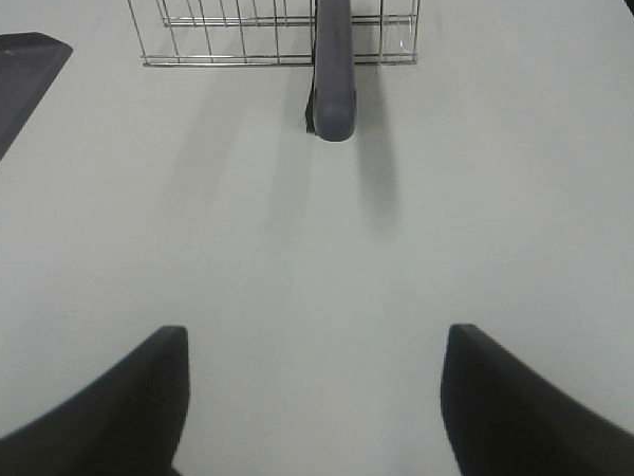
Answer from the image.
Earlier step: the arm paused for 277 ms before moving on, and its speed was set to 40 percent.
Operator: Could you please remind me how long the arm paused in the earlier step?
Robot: The arm paused for 277 ms.
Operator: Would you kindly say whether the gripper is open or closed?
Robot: It is open
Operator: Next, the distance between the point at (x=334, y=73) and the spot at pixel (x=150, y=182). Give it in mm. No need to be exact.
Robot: 214 mm.
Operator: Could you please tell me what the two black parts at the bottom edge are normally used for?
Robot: Grasping and holding objects
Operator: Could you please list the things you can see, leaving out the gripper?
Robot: I can see a pale surface, part of a metal wire rack, a long dark grey piece with a rounded end, and a dark flat shape at the left edge.
